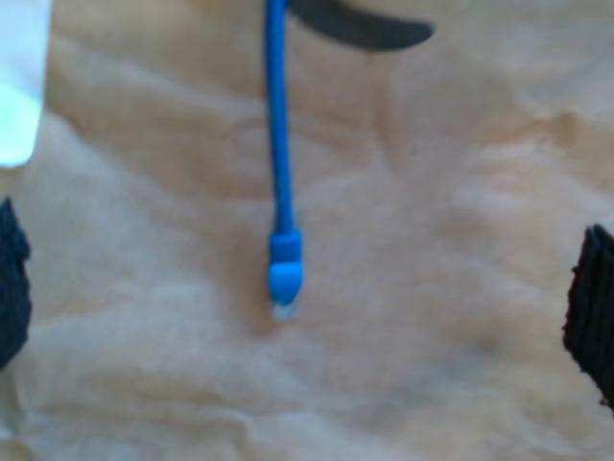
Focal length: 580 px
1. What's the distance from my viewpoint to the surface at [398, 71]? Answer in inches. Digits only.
8.5
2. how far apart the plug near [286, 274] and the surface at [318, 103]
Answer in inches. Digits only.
2.8
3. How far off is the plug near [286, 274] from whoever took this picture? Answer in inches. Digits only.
9.4
